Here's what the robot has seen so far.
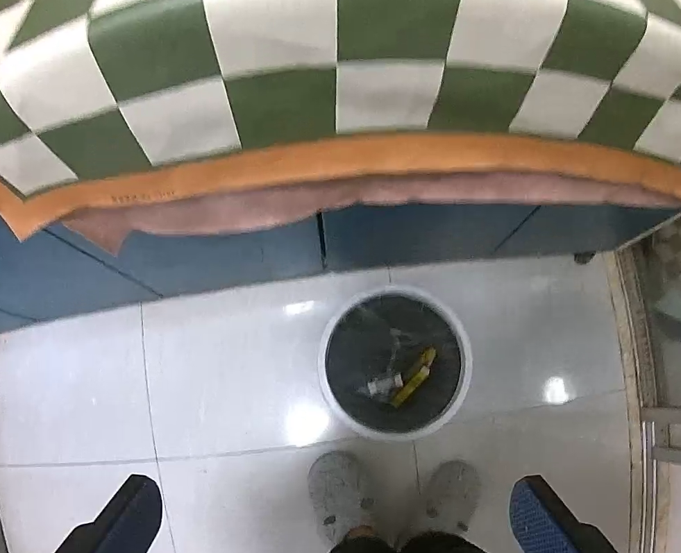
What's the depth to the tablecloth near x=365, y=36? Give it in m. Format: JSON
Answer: {"value_m": 0.243}
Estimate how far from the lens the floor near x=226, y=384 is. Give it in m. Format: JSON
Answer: {"value_m": 0.872}
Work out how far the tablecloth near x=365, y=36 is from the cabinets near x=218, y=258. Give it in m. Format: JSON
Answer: {"value_m": 0.506}
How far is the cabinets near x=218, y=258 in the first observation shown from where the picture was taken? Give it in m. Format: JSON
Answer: {"value_m": 0.686}
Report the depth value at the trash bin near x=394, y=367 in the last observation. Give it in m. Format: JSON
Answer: {"value_m": 0.800}
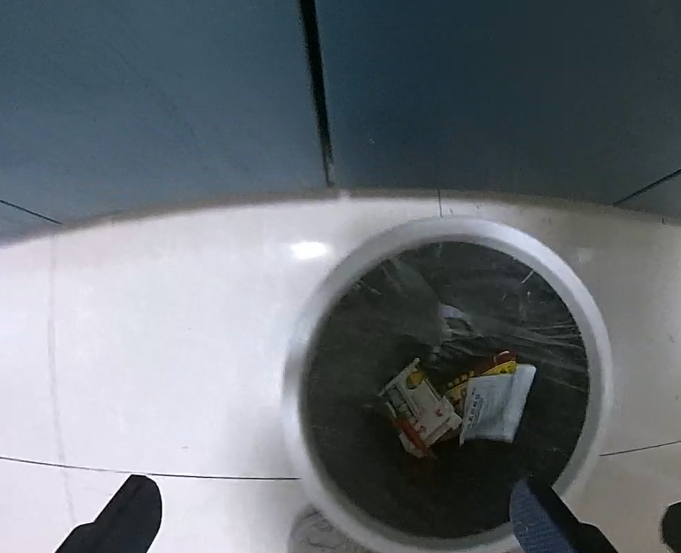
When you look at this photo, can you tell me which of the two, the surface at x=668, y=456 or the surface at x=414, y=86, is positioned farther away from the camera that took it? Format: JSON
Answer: {"value": "surface at x=668, y=456"}
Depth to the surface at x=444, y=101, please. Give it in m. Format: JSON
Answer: {"value_m": 0.267}
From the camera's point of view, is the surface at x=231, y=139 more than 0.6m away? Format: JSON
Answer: {"value": false}
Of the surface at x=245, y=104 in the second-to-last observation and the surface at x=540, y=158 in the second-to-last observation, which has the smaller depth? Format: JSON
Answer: {"value": "surface at x=245, y=104 in the second-to-last observation"}
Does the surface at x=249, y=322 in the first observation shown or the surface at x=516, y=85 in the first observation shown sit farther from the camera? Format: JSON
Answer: {"value": "surface at x=249, y=322 in the first observation shown"}
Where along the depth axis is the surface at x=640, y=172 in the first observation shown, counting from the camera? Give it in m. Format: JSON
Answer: {"value_m": 0.378}
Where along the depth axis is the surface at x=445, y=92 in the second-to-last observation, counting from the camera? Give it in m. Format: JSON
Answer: {"value_m": 0.296}
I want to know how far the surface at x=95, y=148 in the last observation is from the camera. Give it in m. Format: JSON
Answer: {"value_m": 0.287}
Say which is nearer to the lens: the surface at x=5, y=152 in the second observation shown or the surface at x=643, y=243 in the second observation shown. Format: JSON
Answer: {"value": "surface at x=5, y=152 in the second observation shown"}
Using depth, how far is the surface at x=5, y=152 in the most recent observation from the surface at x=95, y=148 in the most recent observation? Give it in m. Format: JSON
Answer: {"value_m": 0.078}
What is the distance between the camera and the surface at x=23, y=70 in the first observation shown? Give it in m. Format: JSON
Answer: {"value_m": 0.198}
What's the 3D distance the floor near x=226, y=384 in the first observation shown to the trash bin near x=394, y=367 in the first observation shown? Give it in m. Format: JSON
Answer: {"value_m": 0.357}
